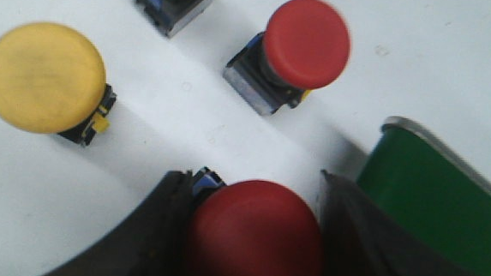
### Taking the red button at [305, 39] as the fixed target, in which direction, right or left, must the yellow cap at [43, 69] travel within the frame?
right

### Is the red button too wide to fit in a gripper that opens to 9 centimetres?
no

